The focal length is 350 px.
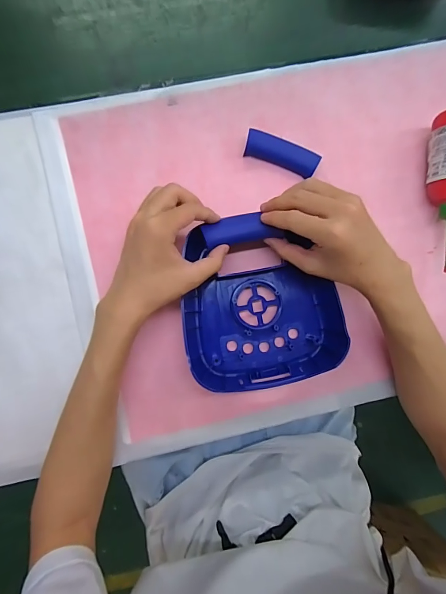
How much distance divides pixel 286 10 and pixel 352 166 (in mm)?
205

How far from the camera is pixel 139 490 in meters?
0.498

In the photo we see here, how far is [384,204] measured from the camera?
41.3cm

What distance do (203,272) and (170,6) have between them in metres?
0.330

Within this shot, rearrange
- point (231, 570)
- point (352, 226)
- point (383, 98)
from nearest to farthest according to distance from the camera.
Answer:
point (352, 226) → point (231, 570) → point (383, 98)

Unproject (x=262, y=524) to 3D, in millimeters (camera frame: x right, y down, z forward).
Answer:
(52, 295, 449)

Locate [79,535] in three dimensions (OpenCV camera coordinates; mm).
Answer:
(-135, 225, 328)

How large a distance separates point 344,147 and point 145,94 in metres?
0.236

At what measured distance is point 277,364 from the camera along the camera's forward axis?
39.1 centimetres

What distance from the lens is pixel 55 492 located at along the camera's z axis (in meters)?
0.326

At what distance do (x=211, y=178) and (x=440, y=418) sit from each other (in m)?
0.357

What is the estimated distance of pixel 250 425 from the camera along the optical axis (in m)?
0.410

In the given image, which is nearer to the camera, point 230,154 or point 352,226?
point 352,226

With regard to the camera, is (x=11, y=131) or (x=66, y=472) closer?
(x=66, y=472)

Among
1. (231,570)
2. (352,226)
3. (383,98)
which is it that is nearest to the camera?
(352,226)

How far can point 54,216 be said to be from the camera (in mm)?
385

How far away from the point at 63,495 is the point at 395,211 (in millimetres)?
465

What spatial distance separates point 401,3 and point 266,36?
0.181 meters

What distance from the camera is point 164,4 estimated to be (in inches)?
16.09

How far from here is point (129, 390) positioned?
1.258 feet

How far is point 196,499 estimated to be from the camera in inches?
19.49

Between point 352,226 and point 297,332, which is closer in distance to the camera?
point 352,226

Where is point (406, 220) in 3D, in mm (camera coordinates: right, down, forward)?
(218, -91, 414)
